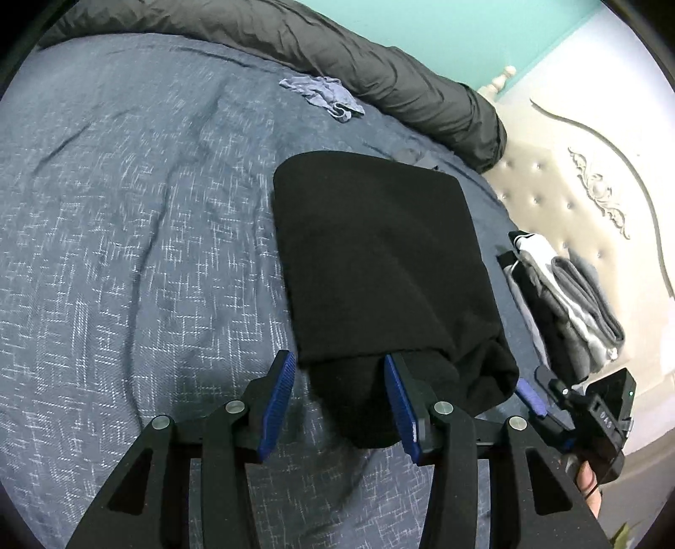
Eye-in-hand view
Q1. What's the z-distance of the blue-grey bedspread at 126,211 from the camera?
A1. Around 13.8cm

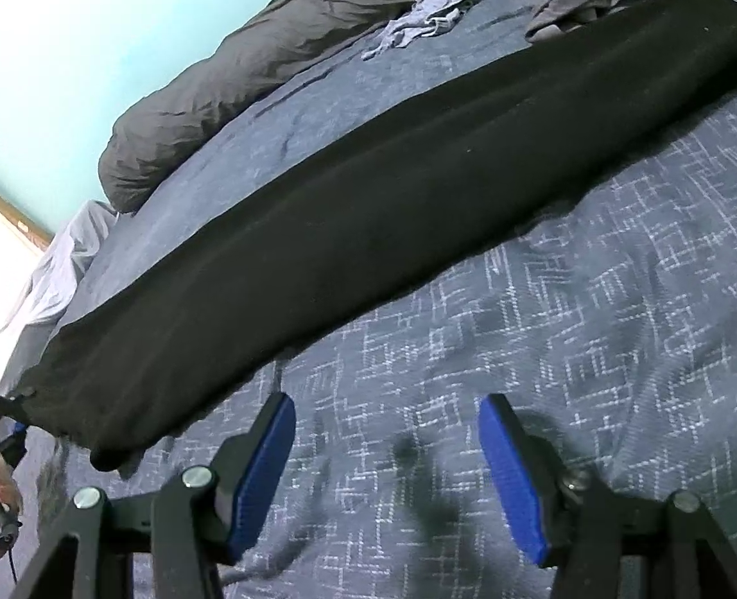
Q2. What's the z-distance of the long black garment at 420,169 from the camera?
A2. Around 21.1cm

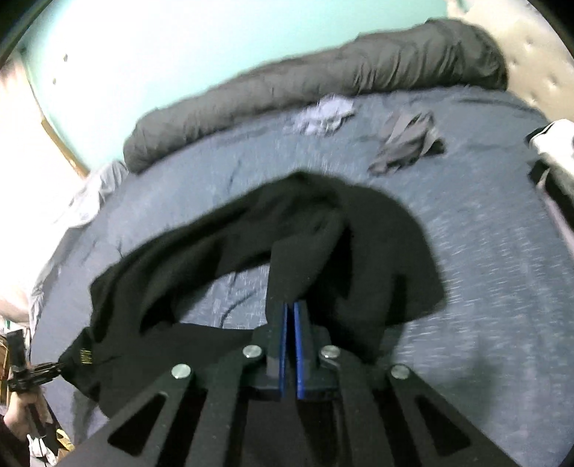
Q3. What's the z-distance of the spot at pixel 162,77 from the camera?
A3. Around 89.5cm

